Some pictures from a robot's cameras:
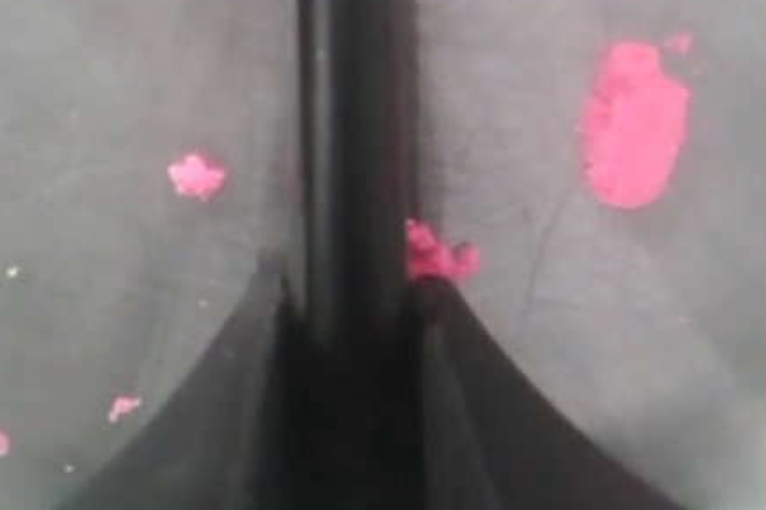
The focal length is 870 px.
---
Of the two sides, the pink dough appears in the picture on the right.
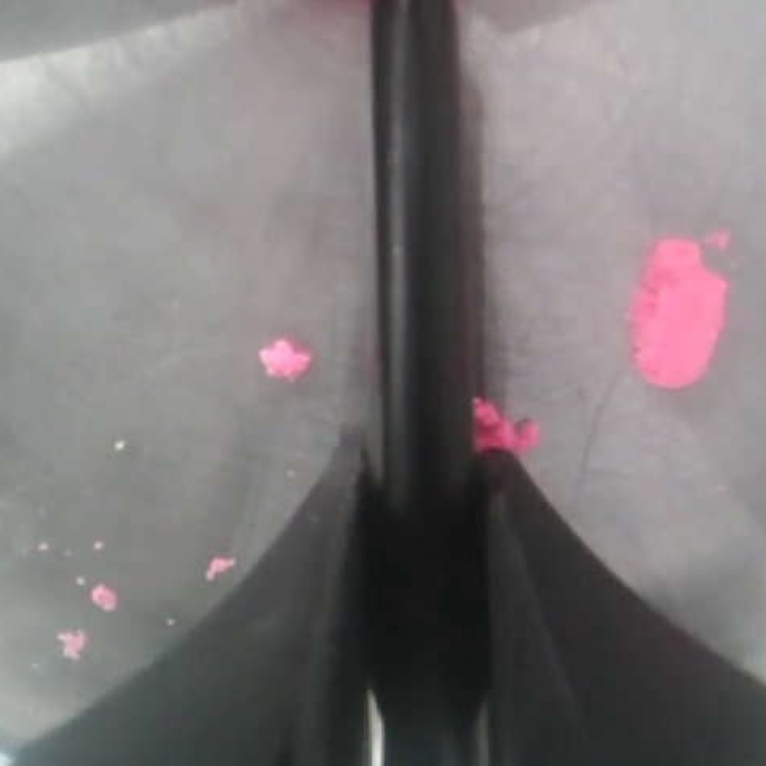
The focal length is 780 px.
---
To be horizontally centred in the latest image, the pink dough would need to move left.
